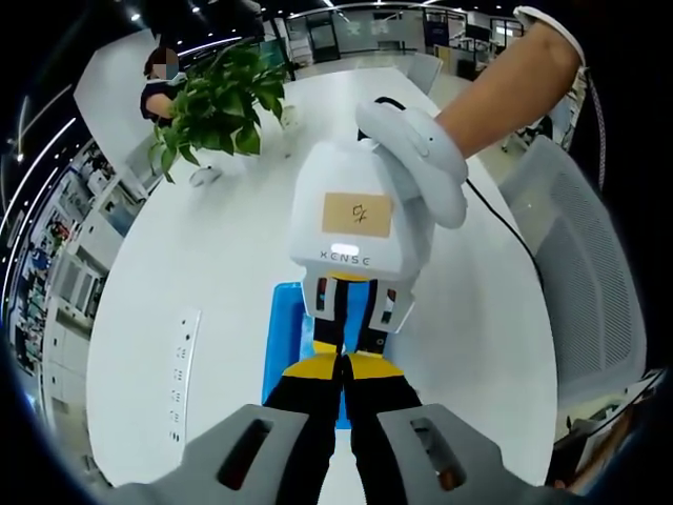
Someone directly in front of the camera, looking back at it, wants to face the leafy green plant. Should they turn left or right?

right

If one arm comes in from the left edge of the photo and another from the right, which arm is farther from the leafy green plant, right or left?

right

